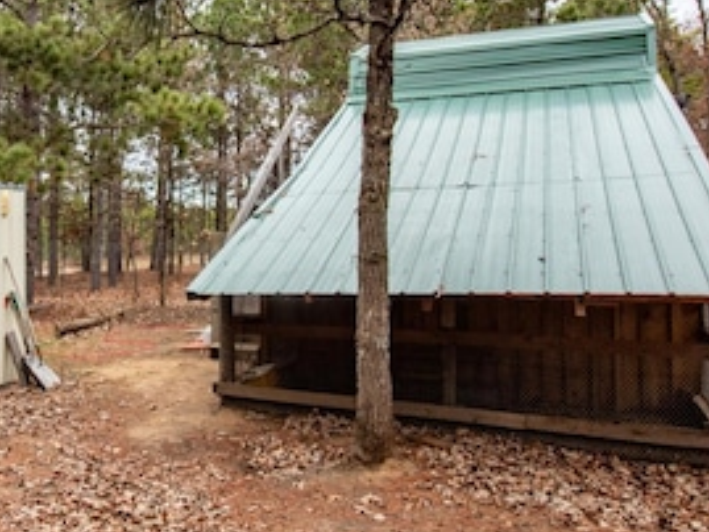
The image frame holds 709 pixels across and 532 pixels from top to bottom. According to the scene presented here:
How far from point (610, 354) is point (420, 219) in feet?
6.00

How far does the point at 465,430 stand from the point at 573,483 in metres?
1.17

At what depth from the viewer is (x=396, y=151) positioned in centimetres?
830

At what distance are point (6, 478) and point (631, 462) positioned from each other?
4.72 meters

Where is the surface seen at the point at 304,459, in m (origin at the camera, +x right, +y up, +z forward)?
(-0.43, -1.49, 5.92)

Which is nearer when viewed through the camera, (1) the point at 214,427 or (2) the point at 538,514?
(2) the point at 538,514

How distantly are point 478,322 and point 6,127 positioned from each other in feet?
33.9

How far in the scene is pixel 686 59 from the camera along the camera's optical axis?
25382 mm

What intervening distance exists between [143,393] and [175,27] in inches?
162

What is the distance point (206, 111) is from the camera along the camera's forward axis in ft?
44.1

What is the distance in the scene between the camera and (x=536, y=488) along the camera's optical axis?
568 centimetres

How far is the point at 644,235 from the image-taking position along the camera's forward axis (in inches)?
256

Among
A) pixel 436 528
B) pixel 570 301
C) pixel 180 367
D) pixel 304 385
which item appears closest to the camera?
pixel 436 528

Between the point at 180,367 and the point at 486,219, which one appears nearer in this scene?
the point at 486,219

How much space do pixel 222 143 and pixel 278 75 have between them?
306cm

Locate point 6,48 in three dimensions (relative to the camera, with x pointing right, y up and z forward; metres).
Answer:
(-5.61, 3.55, 11.05)

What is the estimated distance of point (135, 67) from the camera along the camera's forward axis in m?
12.4

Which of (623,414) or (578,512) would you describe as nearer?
(578,512)

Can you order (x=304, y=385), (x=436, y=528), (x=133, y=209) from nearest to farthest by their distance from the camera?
(x=436, y=528) < (x=304, y=385) < (x=133, y=209)

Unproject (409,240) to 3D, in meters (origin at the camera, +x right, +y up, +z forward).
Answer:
(0.41, 0.23, 6.85)

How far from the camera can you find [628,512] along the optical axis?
5408mm

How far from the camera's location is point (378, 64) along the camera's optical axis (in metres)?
5.52

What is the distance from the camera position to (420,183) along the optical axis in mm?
7721
